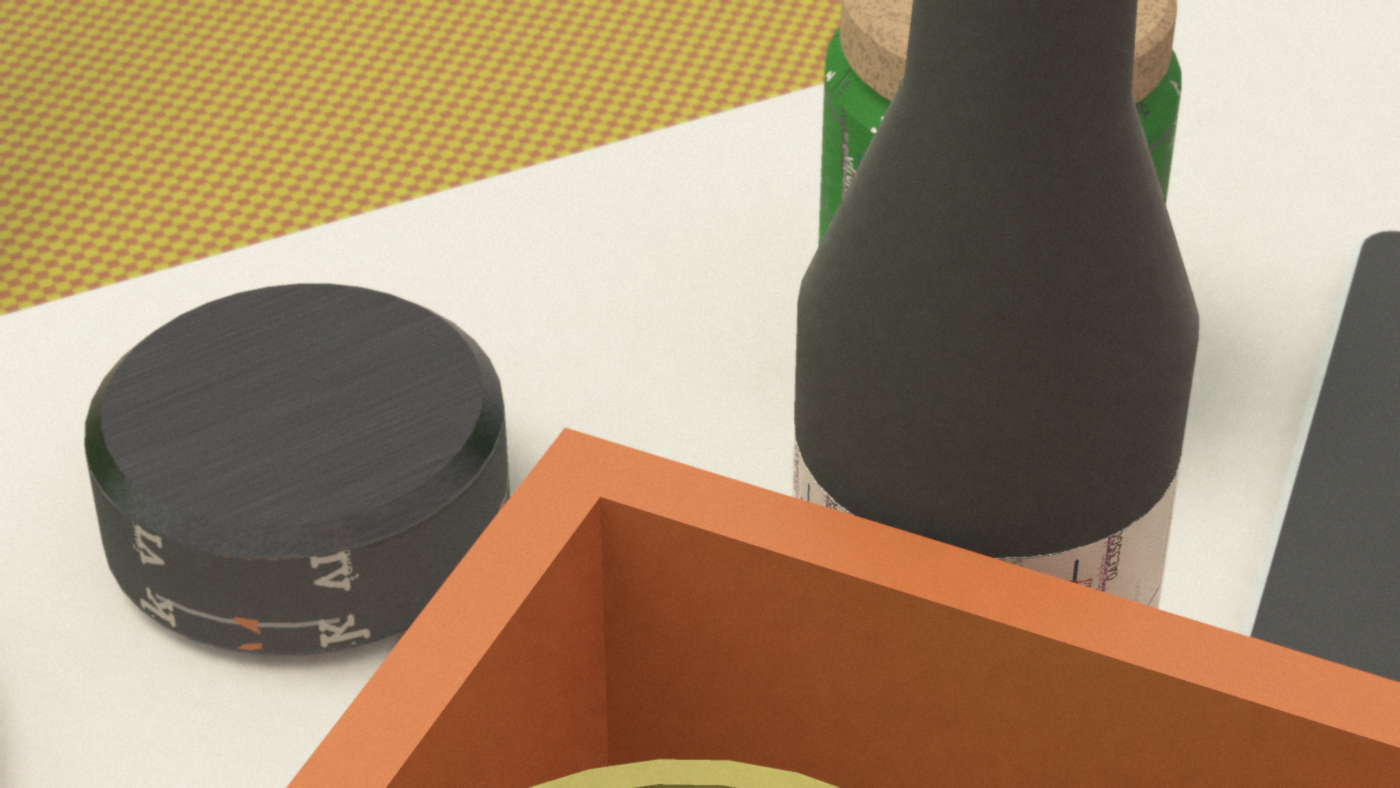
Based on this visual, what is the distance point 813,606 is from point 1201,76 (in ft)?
1.149

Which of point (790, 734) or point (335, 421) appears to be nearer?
point (790, 734)

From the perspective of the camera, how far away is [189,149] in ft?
6.628

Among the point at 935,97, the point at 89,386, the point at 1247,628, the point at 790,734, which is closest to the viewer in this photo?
the point at 935,97

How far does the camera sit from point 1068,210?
375 mm

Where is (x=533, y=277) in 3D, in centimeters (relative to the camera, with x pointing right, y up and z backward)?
(-3.9, 2.7, -64.2)

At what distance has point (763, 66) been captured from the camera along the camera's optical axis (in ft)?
6.914

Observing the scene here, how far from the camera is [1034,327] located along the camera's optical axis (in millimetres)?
380

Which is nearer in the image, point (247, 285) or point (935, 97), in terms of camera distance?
point (935, 97)

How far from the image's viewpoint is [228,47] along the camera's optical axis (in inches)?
83.77

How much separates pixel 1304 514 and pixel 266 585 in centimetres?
21.3

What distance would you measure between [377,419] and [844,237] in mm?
178

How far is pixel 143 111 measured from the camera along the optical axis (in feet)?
6.755

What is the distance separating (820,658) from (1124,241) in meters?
0.076

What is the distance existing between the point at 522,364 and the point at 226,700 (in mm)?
117

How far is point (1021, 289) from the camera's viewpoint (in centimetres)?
37.8

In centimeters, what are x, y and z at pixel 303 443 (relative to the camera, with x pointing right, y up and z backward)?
(-7.9, -1.0, -54.2)

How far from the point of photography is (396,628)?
544 mm

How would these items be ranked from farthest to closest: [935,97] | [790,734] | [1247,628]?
1. [1247,628]
2. [790,734]
3. [935,97]

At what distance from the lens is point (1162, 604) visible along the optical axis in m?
0.557

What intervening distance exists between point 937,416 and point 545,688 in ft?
0.235

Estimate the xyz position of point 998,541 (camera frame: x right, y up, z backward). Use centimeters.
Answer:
(4.4, -2.2, -39.8)
